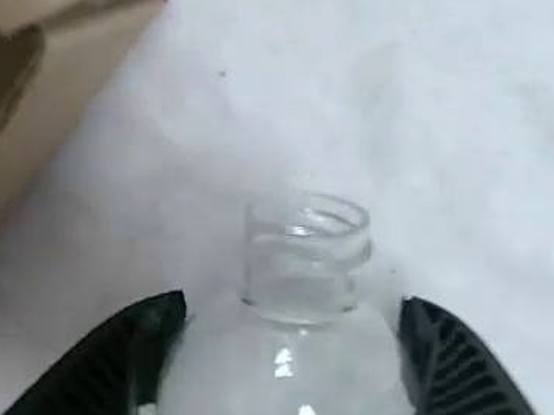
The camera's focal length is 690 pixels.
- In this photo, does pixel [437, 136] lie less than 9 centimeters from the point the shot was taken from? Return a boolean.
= False
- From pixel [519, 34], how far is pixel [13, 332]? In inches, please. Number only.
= 4.6
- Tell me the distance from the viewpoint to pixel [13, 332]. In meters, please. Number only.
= 0.149
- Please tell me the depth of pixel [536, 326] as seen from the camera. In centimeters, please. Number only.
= 14.1
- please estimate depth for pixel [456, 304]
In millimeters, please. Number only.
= 141
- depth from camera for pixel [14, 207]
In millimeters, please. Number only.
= 139
